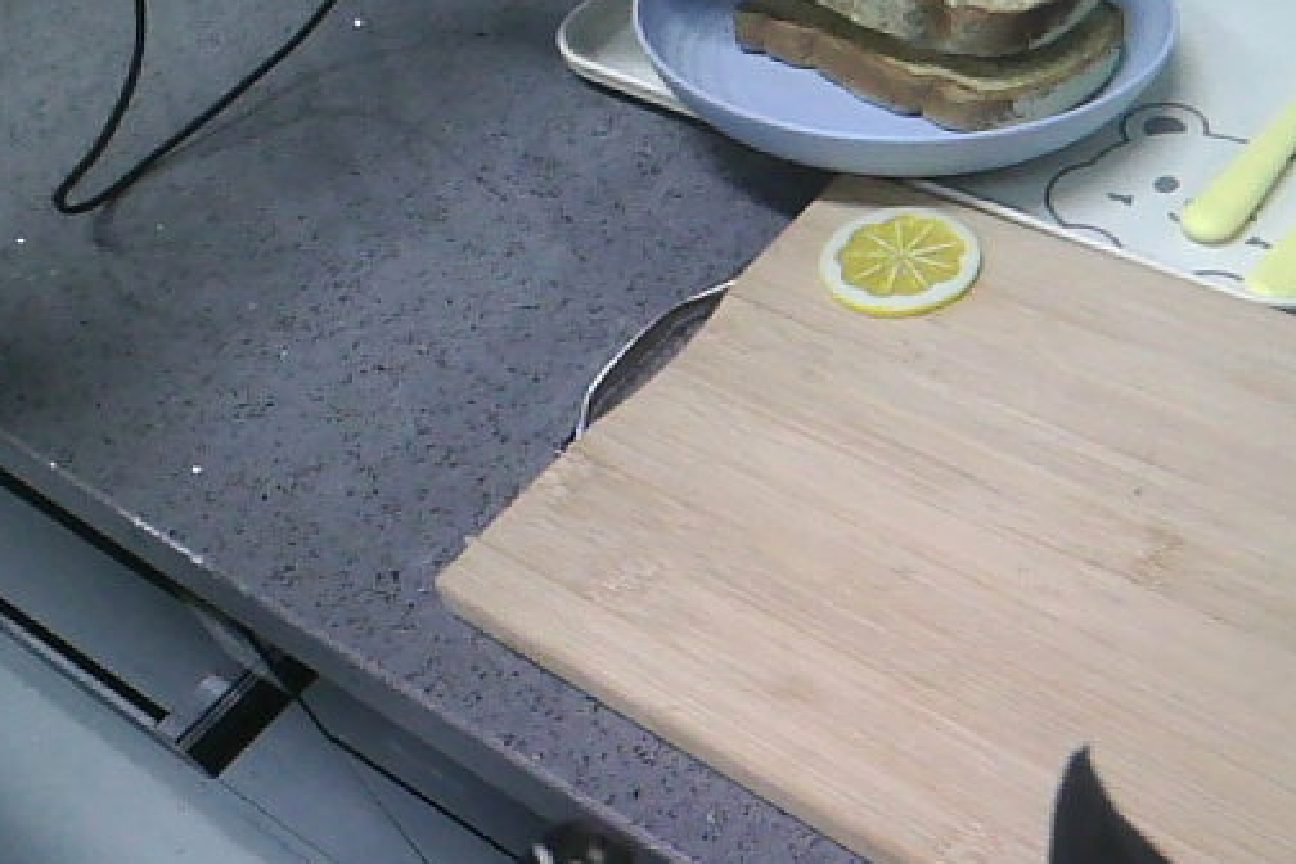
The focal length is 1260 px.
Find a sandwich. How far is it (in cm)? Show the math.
Location: (975, 50)
Endpoints: (747, 51), (1119, 51)
Size in pixels = 1119 − 747 = 372 px
Physical size ≈ 15.6 cm
Distance from the camera = focal length × physical size ÷ size in pixels = 1260 × 15.6 ÷ 372 = 52.8 cm
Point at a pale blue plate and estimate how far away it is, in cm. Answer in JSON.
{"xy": [690, 29], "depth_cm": 55.6}
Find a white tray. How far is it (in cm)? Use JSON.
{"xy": [1256, 29], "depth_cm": 56.1}
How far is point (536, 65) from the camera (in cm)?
59.9
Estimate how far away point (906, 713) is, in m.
0.353
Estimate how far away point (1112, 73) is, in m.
0.513
